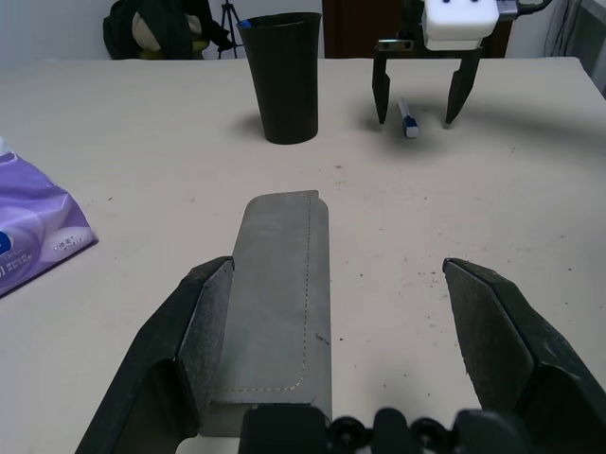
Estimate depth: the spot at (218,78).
69.5 cm
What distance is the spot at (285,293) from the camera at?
19.2 cm
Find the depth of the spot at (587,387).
6.6 cm
